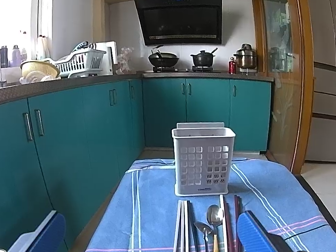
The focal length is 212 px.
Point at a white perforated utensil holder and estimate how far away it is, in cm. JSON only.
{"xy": [203, 165], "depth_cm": 48.1}
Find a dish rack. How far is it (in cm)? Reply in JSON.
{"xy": [82, 62], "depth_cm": 113.8}
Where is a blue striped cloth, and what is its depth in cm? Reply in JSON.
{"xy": [151, 229], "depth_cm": 40.8}
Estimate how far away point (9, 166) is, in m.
0.562
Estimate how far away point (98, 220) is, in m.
1.183
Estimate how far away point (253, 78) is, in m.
1.732
